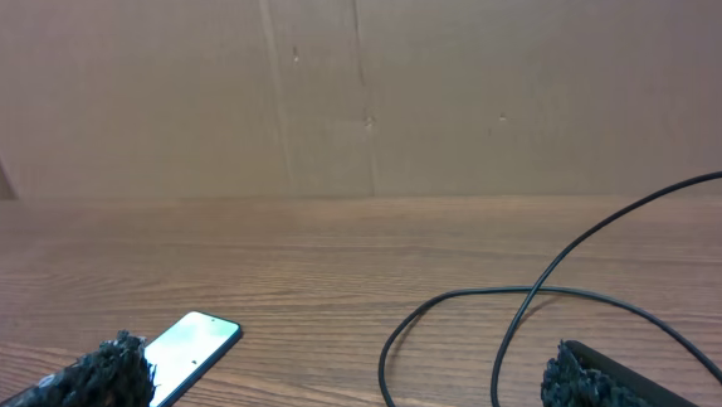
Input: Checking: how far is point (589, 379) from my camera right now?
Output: 3.2 in
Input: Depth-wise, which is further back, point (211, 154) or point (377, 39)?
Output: point (211, 154)
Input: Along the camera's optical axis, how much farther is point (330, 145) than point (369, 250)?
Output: 5.2 in
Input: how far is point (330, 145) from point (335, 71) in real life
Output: 4.4 in
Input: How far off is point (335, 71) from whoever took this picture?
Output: 23.5 in
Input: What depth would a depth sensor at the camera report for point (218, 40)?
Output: 24.6 in
